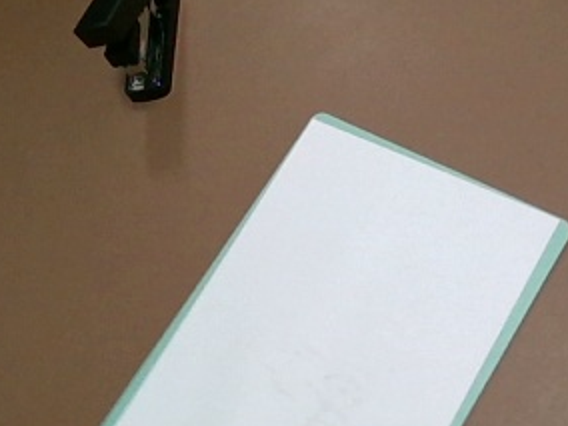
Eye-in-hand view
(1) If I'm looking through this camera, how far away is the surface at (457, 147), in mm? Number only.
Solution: 555
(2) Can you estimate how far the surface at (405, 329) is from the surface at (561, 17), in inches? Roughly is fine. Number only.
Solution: 11
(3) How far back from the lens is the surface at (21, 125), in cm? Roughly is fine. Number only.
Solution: 73
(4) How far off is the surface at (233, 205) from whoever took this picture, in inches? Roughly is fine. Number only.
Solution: 24
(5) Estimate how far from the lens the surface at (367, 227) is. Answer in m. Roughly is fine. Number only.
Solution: 0.55
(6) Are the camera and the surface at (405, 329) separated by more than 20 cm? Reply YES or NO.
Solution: YES
